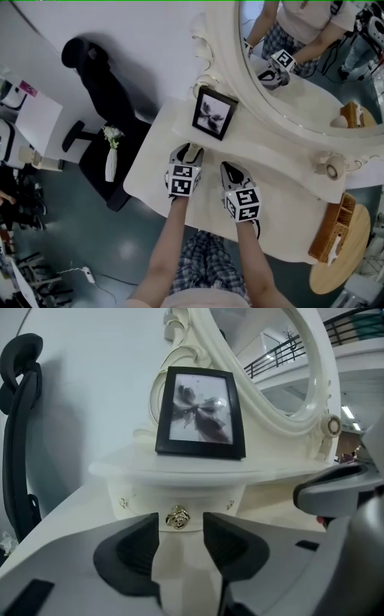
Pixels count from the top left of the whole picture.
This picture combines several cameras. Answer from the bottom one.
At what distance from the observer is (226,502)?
0.125 metres

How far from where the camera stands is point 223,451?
14.0 centimetres

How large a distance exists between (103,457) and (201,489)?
0.263 meters

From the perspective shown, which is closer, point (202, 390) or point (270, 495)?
point (202, 390)

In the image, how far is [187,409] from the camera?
147 mm

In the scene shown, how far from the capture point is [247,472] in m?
0.112

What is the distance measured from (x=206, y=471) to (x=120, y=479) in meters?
0.083

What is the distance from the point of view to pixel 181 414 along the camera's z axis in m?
0.145

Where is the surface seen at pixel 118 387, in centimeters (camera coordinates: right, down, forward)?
(-15.9, -16.5, 18.5)

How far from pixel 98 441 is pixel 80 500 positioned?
0.146 metres

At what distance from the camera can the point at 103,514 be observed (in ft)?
0.447

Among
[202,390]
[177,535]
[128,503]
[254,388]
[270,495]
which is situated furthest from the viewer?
[270,495]

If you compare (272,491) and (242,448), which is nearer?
(242,448)

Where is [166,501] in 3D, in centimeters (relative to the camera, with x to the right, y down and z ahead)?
(-2.5, 4.0, 10.7)

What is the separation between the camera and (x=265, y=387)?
0.217 m

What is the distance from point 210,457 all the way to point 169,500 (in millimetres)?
71

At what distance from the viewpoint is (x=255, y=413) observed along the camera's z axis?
0.704 feet
